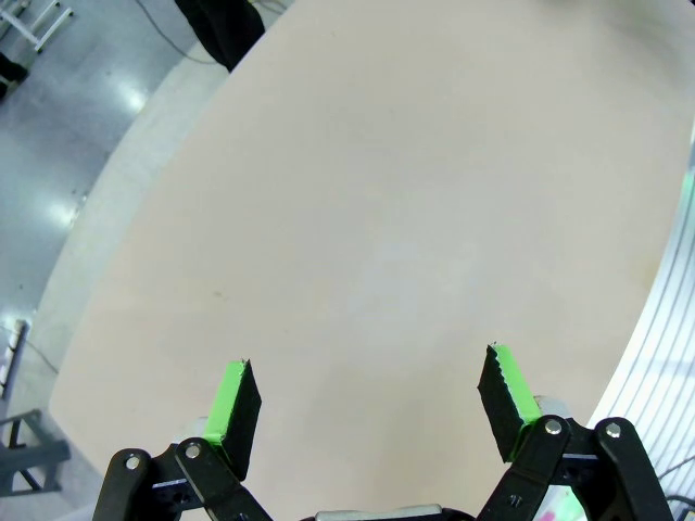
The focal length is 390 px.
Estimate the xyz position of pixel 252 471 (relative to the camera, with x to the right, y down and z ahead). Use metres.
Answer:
(-0.108, 0.234, 0.398)

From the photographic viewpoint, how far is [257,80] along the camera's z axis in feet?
1.58

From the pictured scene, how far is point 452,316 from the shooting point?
397 mm

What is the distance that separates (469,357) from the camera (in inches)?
15.22

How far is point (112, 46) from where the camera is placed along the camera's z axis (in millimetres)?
1698

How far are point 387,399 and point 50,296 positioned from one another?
1.92 metres

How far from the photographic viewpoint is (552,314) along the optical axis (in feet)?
1.25

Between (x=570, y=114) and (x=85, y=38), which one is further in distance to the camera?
(x=85, y=38)

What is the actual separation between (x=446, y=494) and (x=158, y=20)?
7.870 feet

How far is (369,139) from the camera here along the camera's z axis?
17.45 inches

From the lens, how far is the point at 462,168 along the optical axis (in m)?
0.42

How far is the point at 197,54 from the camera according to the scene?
1633mm

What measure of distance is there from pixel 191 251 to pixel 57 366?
1.69 meters

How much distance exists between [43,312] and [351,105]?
1.94 metres

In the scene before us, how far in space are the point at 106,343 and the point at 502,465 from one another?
0.51 meters

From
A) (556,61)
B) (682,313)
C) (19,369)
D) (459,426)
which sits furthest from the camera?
(19,369)

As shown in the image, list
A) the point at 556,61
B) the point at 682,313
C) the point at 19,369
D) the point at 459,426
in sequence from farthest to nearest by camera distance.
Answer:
1. the point at 19,369
2. the point at 682,313
3. the point at 556,61
4. the point at 459,426

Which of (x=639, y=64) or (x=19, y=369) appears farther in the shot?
(x=19, y=369)

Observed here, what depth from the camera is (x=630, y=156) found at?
392mm

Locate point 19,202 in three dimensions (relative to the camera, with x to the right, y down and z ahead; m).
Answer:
(-1.904, -0.370, 1.693)

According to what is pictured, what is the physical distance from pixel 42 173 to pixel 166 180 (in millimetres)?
1942

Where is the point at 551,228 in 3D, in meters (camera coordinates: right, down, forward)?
(0.225, -0.042, 0.395)

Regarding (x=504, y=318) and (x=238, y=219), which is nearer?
(x=504, y=318)
